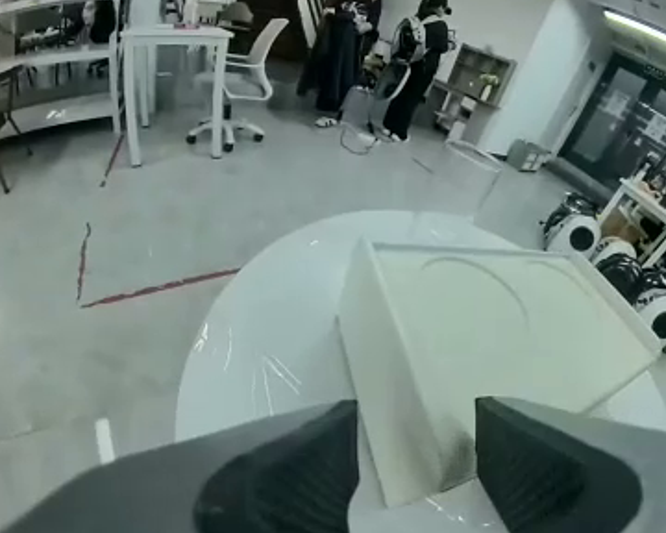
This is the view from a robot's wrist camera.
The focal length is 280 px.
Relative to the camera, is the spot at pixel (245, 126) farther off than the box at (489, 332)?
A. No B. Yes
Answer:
B
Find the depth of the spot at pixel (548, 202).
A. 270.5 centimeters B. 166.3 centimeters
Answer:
A
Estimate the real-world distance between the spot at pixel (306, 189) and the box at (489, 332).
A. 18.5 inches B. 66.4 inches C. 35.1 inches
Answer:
B
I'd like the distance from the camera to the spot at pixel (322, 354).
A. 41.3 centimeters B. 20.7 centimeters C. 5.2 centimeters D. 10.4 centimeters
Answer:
B
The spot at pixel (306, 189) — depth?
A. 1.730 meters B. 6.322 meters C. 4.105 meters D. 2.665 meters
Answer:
A
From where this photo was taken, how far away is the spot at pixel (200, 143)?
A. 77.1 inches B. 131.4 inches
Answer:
A
